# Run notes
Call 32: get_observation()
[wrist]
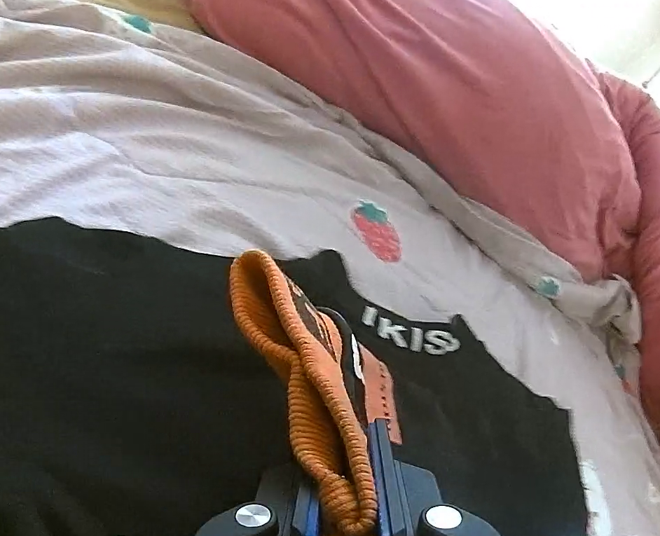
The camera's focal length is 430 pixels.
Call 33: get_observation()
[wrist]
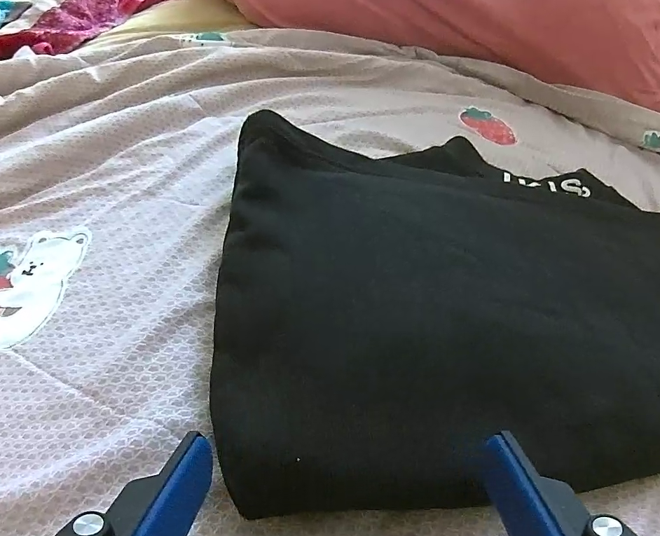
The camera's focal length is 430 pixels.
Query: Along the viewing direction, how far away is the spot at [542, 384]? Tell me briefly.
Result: Roughly 14.7 cm.
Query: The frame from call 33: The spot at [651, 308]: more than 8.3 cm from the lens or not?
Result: Yes
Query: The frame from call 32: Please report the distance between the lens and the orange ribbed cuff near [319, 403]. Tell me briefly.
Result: Close to 10.3 cm.
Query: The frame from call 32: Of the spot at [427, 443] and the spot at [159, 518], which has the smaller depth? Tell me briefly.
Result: The spot at [159, 518].
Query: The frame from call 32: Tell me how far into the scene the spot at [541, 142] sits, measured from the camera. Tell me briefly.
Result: Estimated at 45.1 cm.
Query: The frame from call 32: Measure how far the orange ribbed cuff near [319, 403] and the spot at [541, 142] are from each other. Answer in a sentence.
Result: My estimate is 46.7 cm.
